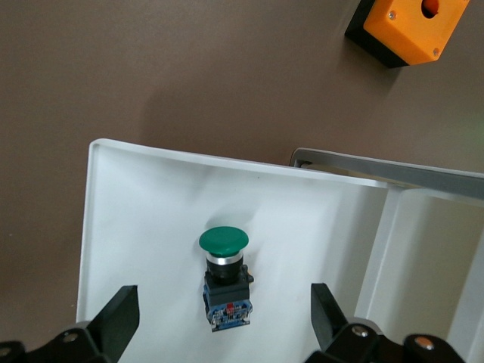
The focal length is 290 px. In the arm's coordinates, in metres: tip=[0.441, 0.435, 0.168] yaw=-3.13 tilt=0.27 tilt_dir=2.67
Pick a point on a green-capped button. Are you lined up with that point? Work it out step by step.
Green-capped button: at (221, 241)
Where the gripper would land: (209, 242)
Error right in the picture: about 0.010 m
Error up in the picture: about 0.000 m
Picture right, in the arm's axes = (cos(yaw), sin(yaw)) = (cos(-3.13), sin(-3.13)) = (-1.000, -0.012)
Picture up, in the arm's axes = (-sin(yaw), cos(yaw)) = (0.012, -1.000)
Move = error right * picture right + error up * picture up = 0.010 * (-1.000, -0.012) + 0.000 * (0.012, -1.000) = (-0.010, 0.000) m
New position = tip + move = (0.441, 0.435) + (-0.010, 0.000) = (0.431, 0.435) m
Length of the move = sqrt((-0.010)^2 + 0.000^2) = 0.010 m
Lined up (within 0.02 m)? 0.010 < 0.02, so yes
